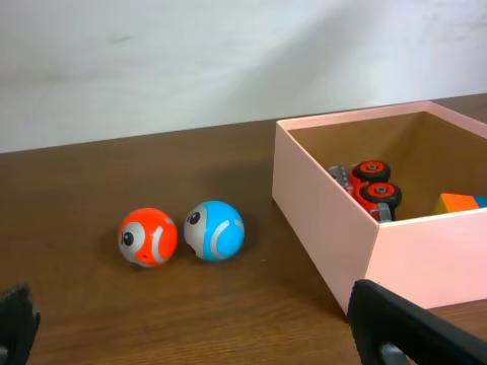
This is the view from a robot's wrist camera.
Measuring distance in pixels from the image's bottom edge, which of the orange face ball @ 148,228 or the black wheel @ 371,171 is farther?

the black wheel

Which vertical edge of the frame is the closest one to the black wheel, left or right?

right

Scanning upward from the bottom edge of the image, which of the black wheel or the blue face ball @ 213,226 do you hit last?

the black wheel

Counting sideways only, which of the black wheel or the orange face ball @ 148,228 sits farther from the right side of the frame?

the orange face ball

If you covered the half of the photo that does show the orange face ball @ 148,228, which half would stay visible, left or right?

right

